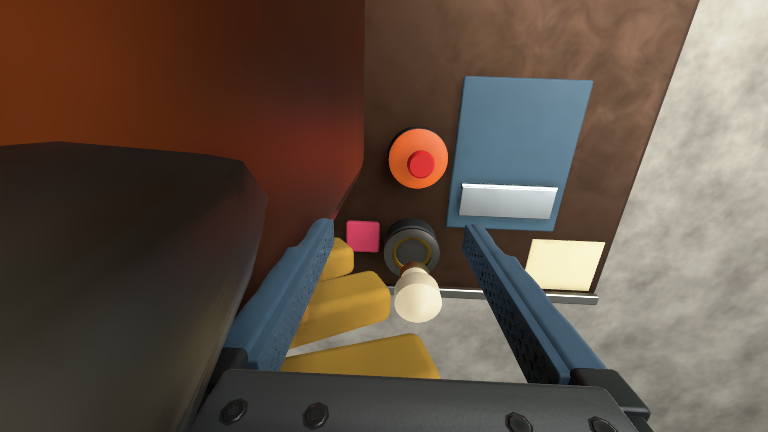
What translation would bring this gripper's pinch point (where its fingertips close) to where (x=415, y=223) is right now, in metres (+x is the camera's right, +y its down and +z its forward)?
(0.053, 0.004, 0.368)

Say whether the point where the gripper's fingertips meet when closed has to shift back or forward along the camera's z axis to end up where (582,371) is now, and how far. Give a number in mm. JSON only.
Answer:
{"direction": "back", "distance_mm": 98}

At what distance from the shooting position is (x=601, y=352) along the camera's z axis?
1707mm

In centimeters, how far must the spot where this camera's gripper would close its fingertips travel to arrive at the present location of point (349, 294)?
12.0

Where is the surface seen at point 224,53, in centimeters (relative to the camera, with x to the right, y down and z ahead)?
(-4.4, -4.5, 7.6)

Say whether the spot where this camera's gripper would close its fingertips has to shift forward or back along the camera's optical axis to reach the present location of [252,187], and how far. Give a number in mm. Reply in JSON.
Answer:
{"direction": "back", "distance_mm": 81}

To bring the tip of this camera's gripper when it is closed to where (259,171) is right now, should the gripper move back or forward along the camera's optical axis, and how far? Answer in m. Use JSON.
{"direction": "back", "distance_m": 0.069}

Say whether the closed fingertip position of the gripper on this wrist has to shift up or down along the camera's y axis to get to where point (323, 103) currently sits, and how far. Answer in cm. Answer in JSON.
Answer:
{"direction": "up", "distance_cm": 8.7}

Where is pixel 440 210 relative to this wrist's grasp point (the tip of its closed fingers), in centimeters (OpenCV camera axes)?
(10.7, -2.2, 38.9)

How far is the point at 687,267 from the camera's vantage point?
148.5 centimetres

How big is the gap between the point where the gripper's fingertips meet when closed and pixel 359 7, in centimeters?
32.0

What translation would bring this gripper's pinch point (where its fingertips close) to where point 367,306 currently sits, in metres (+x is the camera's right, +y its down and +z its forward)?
(-0.025, 0.076, 0.094)

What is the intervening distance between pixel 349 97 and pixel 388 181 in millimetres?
259

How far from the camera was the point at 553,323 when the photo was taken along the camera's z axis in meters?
0.087

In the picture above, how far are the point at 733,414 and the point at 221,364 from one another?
129.30 inches

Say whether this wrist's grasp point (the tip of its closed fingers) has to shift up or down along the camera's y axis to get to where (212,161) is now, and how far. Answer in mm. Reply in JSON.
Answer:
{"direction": "up", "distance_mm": 25}

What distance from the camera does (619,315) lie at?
1.607m

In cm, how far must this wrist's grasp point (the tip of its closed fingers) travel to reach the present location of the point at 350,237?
41.2

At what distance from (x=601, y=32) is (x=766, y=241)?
1.957m

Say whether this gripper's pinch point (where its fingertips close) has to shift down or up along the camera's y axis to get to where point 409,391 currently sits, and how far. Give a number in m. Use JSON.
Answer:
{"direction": "down", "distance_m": 0.024}
